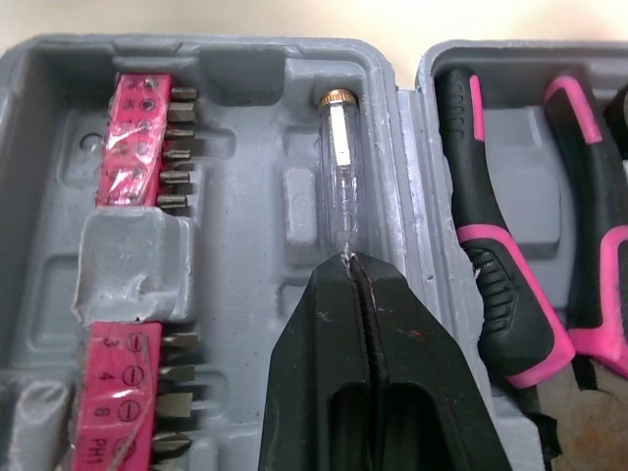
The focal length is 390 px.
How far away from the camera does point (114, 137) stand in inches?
4.48

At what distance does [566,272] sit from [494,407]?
4.8cm

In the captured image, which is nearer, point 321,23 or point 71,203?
point 71,203

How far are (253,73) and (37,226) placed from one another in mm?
82

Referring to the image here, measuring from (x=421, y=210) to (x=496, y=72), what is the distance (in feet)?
0.20

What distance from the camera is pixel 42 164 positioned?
11.9 cm

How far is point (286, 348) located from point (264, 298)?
1.74 inches

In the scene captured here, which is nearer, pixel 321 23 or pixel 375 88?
pixel 375 88

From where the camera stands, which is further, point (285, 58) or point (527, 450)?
point (285, 58)

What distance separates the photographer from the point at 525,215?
11.9 centimetres

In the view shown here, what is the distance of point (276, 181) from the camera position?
4.74 inches

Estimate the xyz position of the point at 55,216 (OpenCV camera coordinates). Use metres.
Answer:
(-0.079, -0.006, 0.115)

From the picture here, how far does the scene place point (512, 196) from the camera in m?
0.12

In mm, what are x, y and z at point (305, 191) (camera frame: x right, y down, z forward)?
(-3, -14, 119)

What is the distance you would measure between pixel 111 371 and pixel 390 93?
112mm

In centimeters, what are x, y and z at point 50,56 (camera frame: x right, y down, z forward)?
(-8.3, -5.6, 11.9)

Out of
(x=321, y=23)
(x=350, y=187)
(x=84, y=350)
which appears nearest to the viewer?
(x=84, y=350)

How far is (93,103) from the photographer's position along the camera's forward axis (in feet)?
0.42

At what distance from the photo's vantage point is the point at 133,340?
0.10 m

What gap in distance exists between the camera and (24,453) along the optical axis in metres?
0.09

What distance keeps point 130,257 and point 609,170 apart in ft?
0.48

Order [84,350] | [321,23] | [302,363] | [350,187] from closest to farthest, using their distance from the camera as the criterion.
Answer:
[302,363], [84,350], [350,187], [321,23]

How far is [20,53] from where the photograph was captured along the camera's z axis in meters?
0.12
